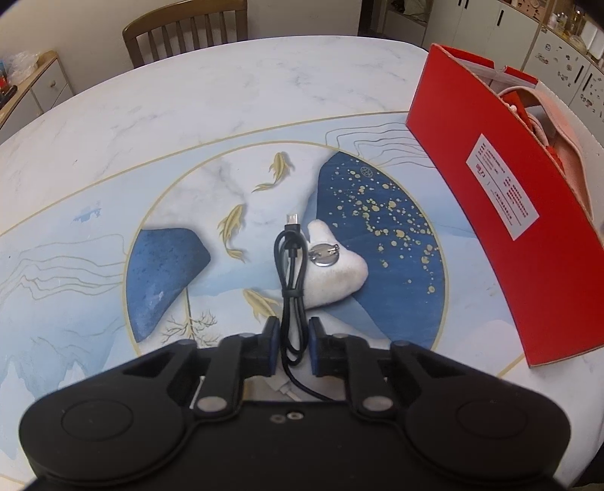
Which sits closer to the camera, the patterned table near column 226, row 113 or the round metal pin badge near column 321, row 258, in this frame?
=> round metal pin badge
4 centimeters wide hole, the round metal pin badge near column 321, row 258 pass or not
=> Yep
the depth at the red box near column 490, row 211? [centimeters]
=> 17.9
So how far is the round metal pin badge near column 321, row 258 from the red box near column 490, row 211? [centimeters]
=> 14.2
